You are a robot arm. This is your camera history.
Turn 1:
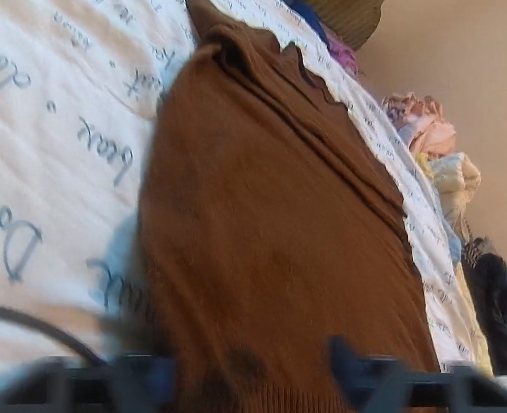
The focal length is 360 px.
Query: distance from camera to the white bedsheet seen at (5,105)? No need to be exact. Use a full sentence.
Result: The estimated depth of the white bedsheet seen at (5,105) from the camera is 0.13 metres.
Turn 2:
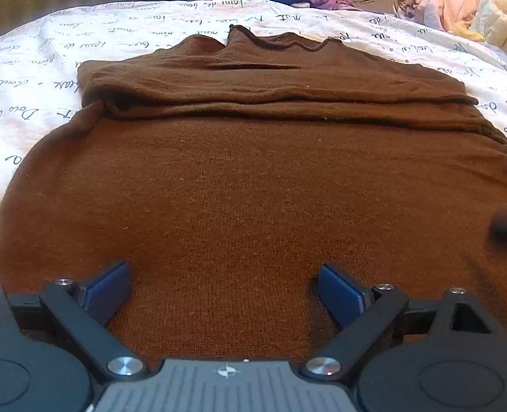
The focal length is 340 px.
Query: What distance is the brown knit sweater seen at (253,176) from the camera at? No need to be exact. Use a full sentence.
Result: In this image, the depth of the brown knit sweater seen at (253,176) is roughly 0.20 metres.
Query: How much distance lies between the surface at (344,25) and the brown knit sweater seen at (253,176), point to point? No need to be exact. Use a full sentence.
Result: The distance of the surface at (344,25) from the brown knit sweater seen at (253,176) is about 0.50 metres.
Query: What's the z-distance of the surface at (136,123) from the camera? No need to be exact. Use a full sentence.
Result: The camera sees the surface at (136,123) at a depth of 0.24 metres.
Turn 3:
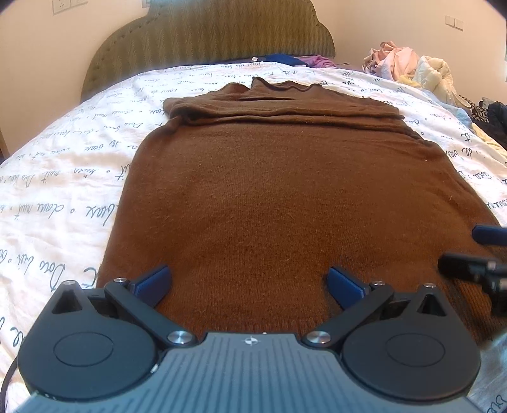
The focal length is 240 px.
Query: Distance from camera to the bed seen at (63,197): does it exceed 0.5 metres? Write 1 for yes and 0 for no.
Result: 0
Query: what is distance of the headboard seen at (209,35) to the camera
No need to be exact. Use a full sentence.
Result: From where the picture was taken, the headboard seen at (209,35) is about 1.01 metres away.
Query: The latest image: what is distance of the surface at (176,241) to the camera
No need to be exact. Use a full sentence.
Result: The estimated depth of the surface at (176,241) from the camera is 0.16 metres.
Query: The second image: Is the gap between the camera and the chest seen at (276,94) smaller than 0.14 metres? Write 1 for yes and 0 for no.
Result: 0
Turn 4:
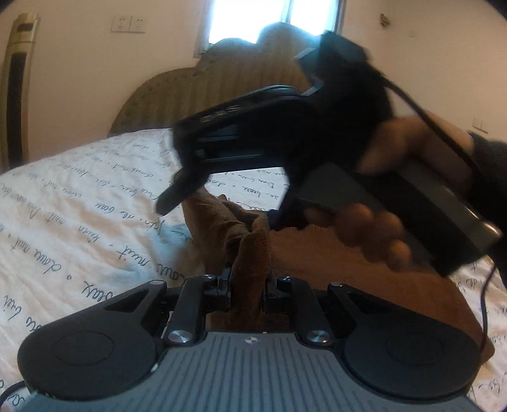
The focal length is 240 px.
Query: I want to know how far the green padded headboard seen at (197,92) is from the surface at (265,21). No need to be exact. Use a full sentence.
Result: The real-world distance between the green padded headboard seen at (197,92) and the surface at (265,21) is approximately 0.68 metres.
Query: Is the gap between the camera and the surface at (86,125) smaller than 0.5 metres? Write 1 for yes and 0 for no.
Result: 0
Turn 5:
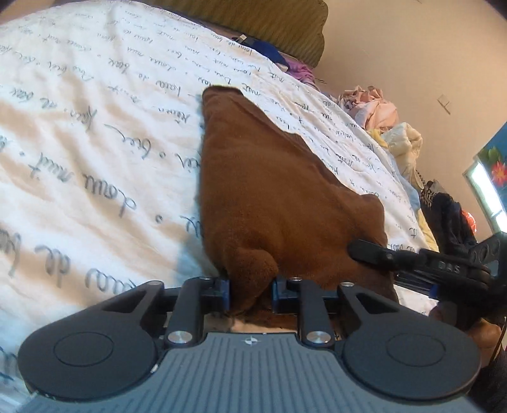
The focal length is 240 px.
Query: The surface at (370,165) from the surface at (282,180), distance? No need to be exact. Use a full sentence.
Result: distance from the surface at (370,165) to the surface at (282,180) is roughly 0.43 metres
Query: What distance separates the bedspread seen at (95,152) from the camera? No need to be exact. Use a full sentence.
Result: The distance from the camera to the bedspread seen at (95,152) comes out to 0.15 metres.
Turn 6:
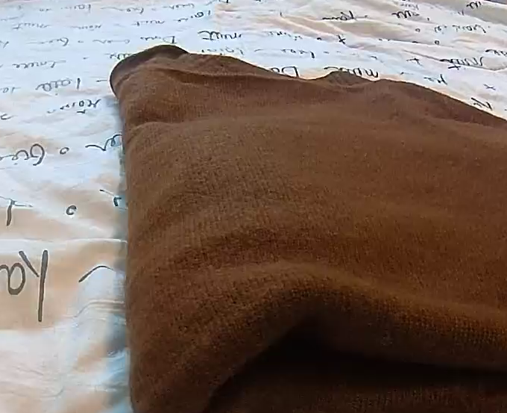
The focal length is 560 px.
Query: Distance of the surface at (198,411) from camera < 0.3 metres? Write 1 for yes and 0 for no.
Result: 1
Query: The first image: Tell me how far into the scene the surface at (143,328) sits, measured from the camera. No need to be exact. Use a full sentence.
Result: The surface at (143,328) has a depth from the camera of 0.13 metres.
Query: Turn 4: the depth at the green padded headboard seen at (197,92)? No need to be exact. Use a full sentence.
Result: The camera sees the green padded headboard seen at (197,92) at a depth of 1.05 metres.
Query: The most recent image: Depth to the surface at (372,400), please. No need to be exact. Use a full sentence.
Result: From the look of it, the surface at (372,400) is 0.13 metres from the camera.
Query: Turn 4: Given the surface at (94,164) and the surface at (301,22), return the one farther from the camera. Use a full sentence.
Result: Of the surface at (94,164) and the surface at (301,22), the more remote from the camera is the surface at (301,22).
